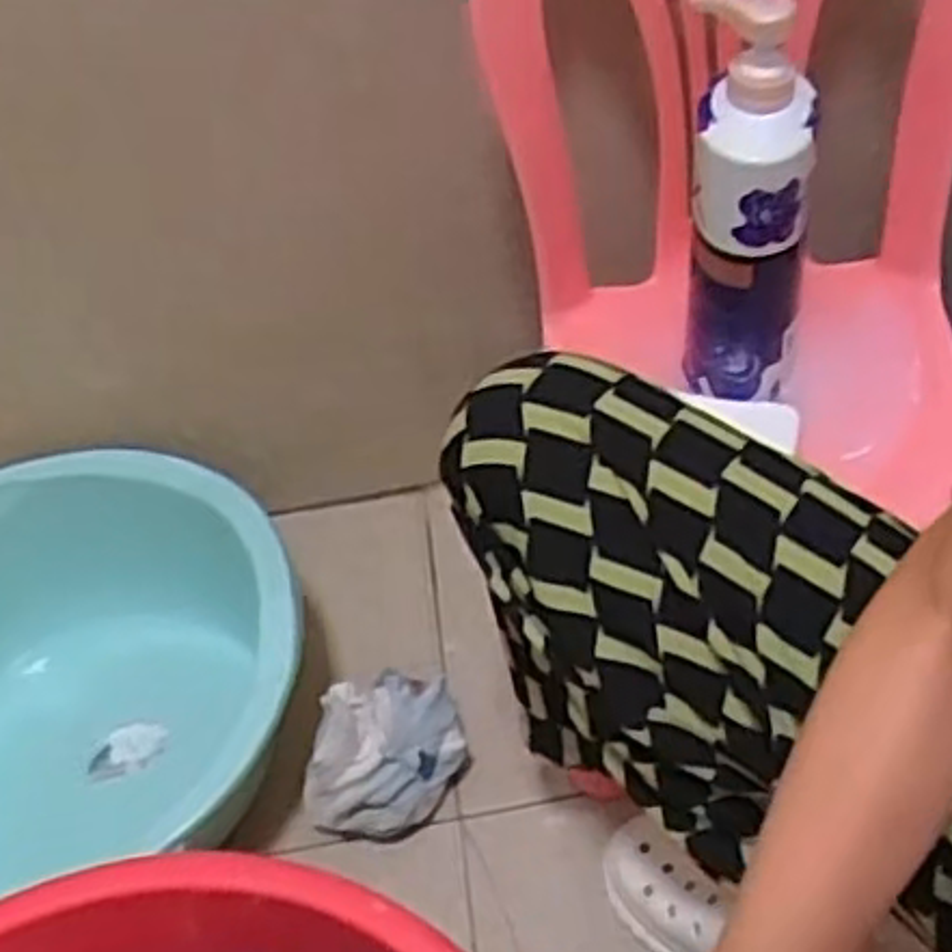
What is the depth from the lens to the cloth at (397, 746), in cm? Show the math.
Edge pixels: (386, 672), (386, 841)
Real size across the line of sight ≈ 12.6 cm
Apparent size = 841 − 672 = 169 px
Focal length ≈ 1230 px
Depth = focal length × real size / apparent size = 1230 × 12.6 / 169 = 91.7 cm
